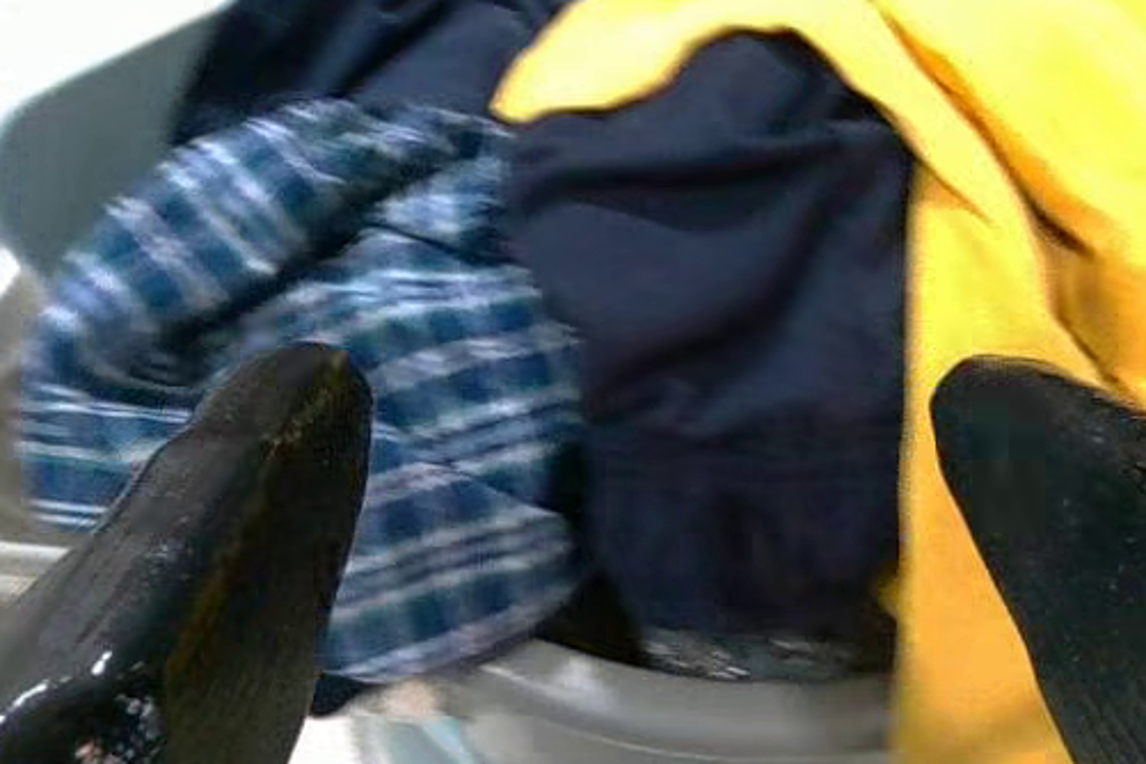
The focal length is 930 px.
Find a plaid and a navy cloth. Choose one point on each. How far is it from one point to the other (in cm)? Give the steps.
Plaid: pixel (323, 223), depth ≈ 22.2 cm
Navy cloth: pixel (710, 225), depth ≈ 20.4 cm
Gap in the image plane ≈ 9.0 cm
Depth gap = 22.2 - 20.4 = 1.8 cm
Total distance = √(gap in the image plane² + depth gap²) = √(9.0² + 1.8²) = 9.2 cm
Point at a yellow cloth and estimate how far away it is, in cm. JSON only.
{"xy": [1092, 234], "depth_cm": 22.3}
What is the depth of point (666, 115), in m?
0.226
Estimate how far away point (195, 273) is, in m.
0.203
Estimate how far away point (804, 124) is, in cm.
21.8
